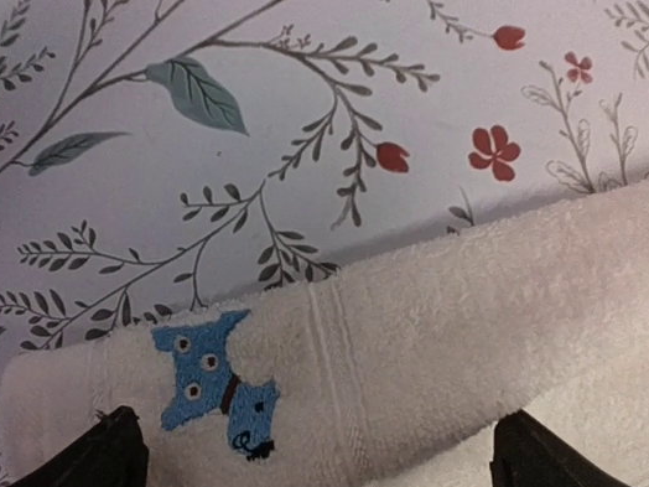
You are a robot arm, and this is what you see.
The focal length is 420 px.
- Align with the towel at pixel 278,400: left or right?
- Confirmed: left.
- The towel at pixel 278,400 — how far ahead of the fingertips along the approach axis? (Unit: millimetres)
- 11 mm more.
